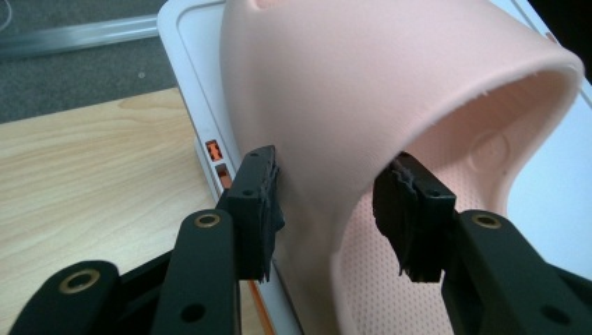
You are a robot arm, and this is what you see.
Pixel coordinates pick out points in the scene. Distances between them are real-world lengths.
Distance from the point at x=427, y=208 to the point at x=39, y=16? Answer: About 140.9 cm.
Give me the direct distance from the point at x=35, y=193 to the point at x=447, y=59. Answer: About 33.8 cm.
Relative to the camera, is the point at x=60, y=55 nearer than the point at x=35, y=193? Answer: No.
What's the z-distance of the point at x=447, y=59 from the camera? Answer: About 7.7 cm.
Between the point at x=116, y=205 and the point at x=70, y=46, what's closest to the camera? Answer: The point at x=116, y=205.
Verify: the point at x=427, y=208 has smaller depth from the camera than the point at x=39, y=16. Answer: Yes.
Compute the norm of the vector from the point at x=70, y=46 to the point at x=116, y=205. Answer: About 104.2 cm.
